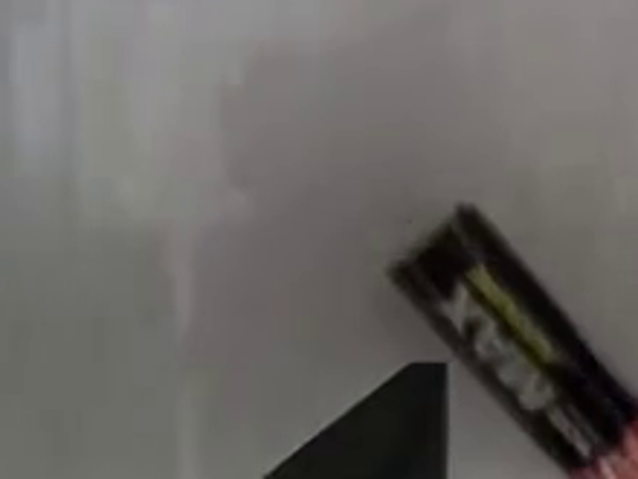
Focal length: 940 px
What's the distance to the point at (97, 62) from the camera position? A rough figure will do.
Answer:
12cm
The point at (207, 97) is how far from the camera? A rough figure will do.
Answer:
12cm
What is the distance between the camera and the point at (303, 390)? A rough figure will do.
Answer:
13cm
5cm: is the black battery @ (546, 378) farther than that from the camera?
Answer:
Yes
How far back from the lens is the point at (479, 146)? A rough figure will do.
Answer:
12cm
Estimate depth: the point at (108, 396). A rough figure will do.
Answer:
13cm
